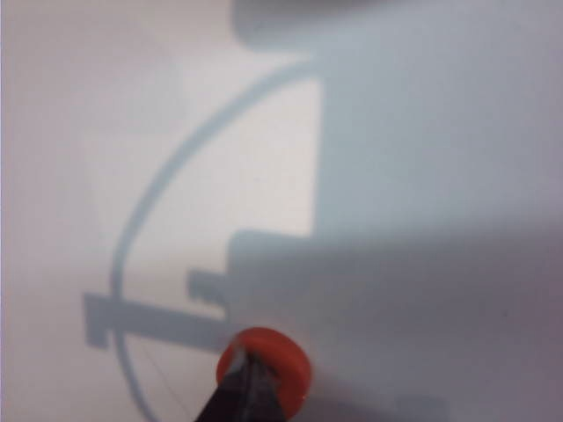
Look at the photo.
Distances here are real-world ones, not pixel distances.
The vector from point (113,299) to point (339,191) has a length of 73 mm.
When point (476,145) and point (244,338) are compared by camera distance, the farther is point (244,338).
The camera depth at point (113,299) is 116 mm.
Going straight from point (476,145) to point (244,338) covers 71 mm.
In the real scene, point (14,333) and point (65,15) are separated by 100 mm, point to point.
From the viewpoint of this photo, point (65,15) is 99 mm away.
